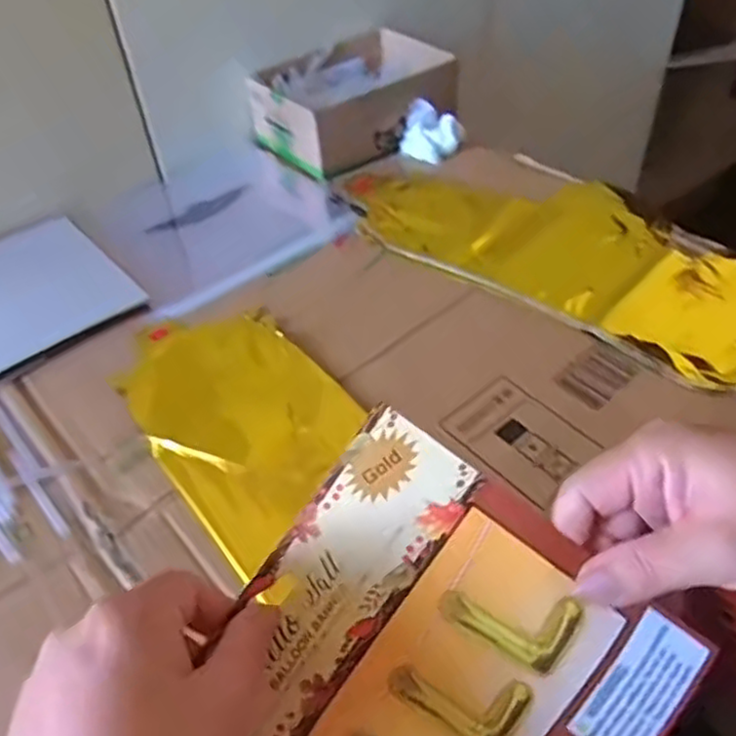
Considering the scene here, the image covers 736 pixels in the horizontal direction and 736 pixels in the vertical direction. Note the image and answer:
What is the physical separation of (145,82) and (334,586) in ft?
1.948

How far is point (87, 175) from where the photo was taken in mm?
722

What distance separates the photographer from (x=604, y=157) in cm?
145.0

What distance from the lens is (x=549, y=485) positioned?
0.438 metres

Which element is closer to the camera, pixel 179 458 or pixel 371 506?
pixel 371 506

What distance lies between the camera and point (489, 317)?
0.536m

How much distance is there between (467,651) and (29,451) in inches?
13.26

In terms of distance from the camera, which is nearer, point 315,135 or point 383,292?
point 383,292

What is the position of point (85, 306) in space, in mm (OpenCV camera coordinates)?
(-232, -50, 580)

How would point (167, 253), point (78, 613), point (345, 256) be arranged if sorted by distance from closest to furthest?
point (78, 613), point (345, 256), point (167, 253)

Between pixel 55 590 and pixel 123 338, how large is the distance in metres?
0.212

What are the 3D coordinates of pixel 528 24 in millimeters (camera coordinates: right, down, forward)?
(302, -645, 1322)

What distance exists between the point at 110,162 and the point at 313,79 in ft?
0.751

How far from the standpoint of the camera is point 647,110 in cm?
134.8

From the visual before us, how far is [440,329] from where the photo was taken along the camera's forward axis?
0.533 meters

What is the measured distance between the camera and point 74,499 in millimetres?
450

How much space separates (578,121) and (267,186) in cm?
89.4

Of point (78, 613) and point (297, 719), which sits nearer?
point (297, 719)

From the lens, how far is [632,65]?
1.308m

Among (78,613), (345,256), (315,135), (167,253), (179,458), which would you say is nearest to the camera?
(78,613)

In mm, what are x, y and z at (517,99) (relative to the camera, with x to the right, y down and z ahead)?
(304, -547, 1435)

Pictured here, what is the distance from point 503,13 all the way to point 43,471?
4.004 feet

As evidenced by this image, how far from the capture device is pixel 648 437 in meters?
0.276
